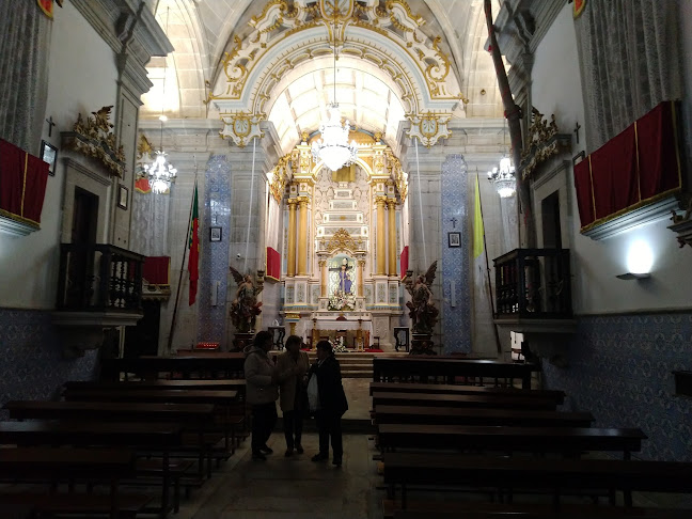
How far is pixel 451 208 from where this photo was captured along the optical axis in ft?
42.0

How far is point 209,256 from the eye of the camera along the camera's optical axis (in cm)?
1271

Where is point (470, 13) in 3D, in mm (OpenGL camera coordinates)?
(3147, 6226, -12398)

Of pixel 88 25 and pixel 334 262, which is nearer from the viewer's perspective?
pixel 88 25

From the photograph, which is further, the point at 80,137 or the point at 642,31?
the point at 80,137

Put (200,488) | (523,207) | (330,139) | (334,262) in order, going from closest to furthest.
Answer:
(200,488), (523,207), (330,139), (334,262)

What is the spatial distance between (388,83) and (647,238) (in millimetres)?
10781

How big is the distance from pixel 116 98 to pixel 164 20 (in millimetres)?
5702

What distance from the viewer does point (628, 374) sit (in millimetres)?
4863

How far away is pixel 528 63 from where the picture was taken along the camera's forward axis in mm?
7930

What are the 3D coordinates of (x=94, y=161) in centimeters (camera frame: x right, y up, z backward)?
(-367, 143, -716)

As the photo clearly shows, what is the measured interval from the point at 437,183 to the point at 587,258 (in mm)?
7228

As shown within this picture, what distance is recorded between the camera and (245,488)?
4039 millimetres

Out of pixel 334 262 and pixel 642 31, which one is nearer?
pixel 642 31

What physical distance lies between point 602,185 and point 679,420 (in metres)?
2.36

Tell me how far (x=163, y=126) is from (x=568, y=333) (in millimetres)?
11348

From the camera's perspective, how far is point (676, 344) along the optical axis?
408 cm

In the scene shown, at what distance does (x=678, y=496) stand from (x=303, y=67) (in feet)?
43.4

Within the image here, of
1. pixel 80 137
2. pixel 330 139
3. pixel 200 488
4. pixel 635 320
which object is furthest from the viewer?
pixel 330 139

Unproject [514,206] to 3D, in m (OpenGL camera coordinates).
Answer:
(4.19, 1.32, -12.22)

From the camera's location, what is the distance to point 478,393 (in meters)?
5.30

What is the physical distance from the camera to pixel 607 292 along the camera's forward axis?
17.8 feet

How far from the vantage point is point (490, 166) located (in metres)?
13.0
